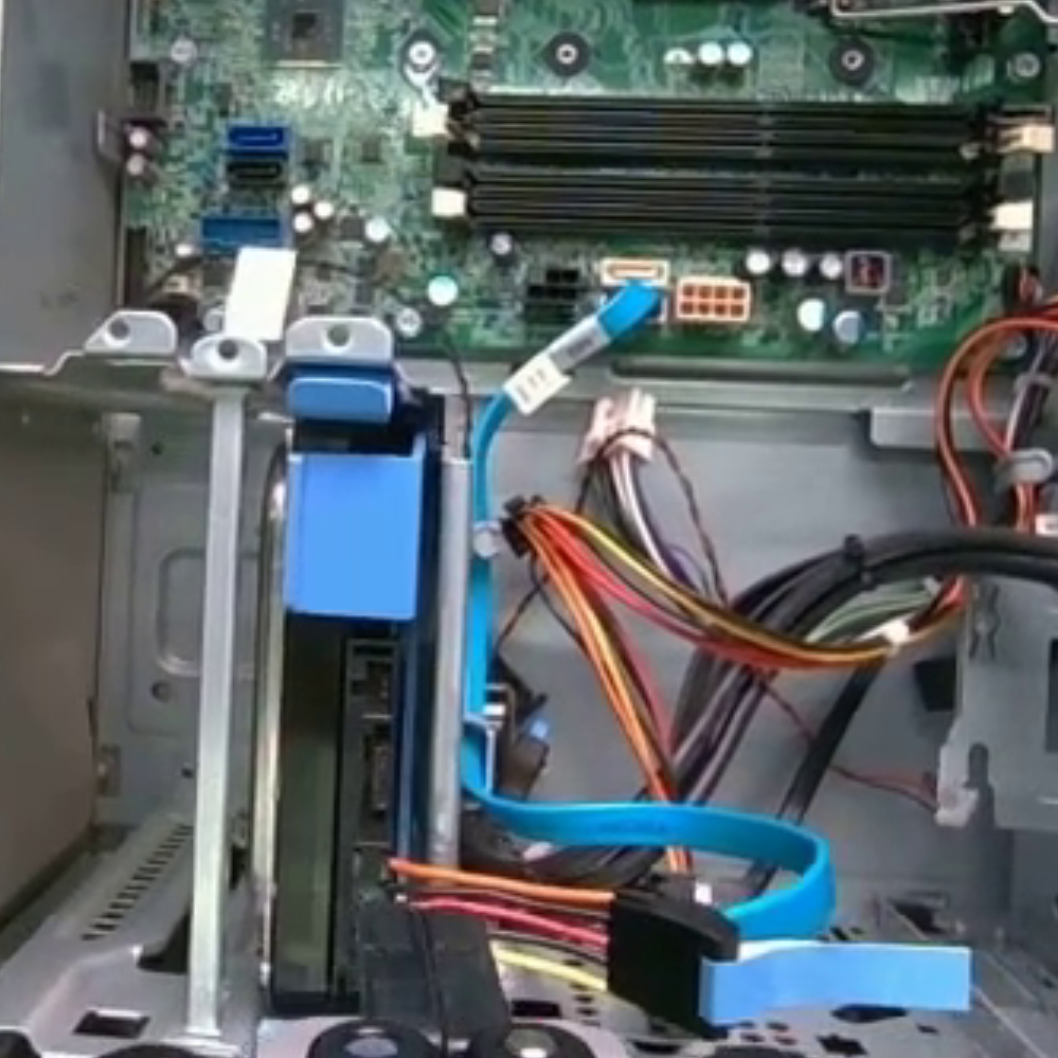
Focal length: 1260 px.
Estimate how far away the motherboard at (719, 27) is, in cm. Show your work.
Real size ≈ 24.0 cm
Edge pixels: (138, 9), (1046, 38)
Apparent size = √((1046 − 138)² + (38 − 9)²) = 908 px
Distance from the camera = focal length × real size ÷ apparent size = 1260 × 24.0 ÷ 908 = 33.3 cm
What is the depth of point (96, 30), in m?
0.322
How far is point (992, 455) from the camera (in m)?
0.324
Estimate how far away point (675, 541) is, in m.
0.341
